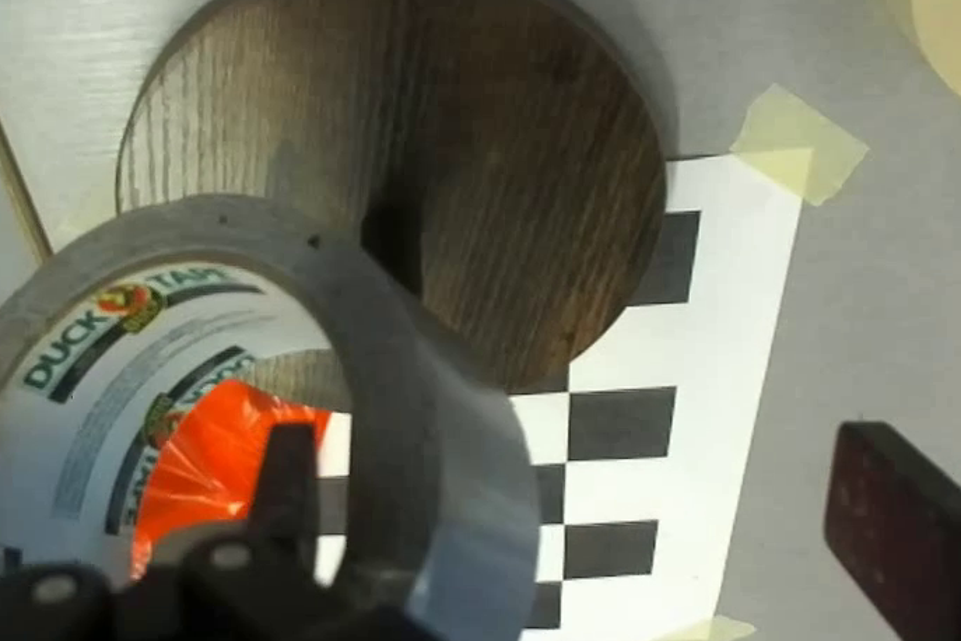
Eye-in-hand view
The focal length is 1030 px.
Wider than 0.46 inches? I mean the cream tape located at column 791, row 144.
yes
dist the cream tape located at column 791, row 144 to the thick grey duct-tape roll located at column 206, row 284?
about 8.5 inches
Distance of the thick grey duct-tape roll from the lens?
about 7.1 inches
